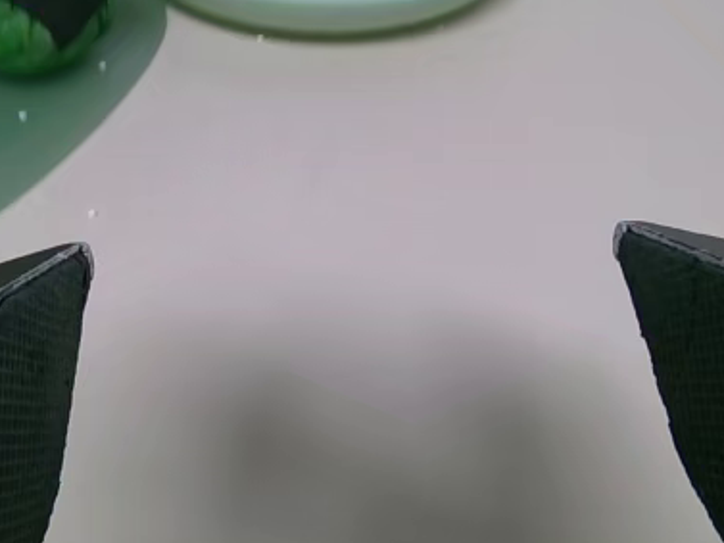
Query: Measure how far the spot at pixel (x=62, y=71) and the spot at pixel (x=471, y=428) are from each other. (Unit: inches) Digits only.
Result: 7.3
Query: In three-dimensional space, how far apart are the spot at pixel (x=375, y=25) and the spot at pixel (x=300, y=369) (inches)? Digits only.
Result: 6.3
Query: How far is the spot at pixel (x=381, y=148) located from the spot at pixel (x=331, y=411) (inches)? Digits only.
Result: 4.0
Query: Need the closer of the spot at pixel (x=95, y=188) and the spot at pixel (x=62, y=71) to the camera.
Result: spot at pixel (x=95, y=188)
Query: Is the spot at pixel (x=471, y=428) located more distant from the camera compared to the spot at pixel (x=375, y=25)? Yes or no?
Result: No.
